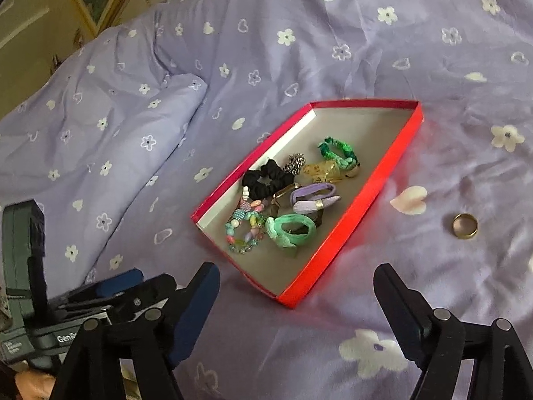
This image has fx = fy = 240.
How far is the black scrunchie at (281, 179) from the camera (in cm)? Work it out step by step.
Real span ≈ 5.3 cm
Edges: (249, 189), (282, 169)
Apparent span = sqrt((282 - 249)^2 + (189 - 169)^2) = 39 px
Depth = focal length * real span / apparent span = 240 * 5.3 / 39 = 32.6 cm
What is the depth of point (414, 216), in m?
0.187
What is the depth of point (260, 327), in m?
0.157
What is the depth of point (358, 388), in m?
0.094
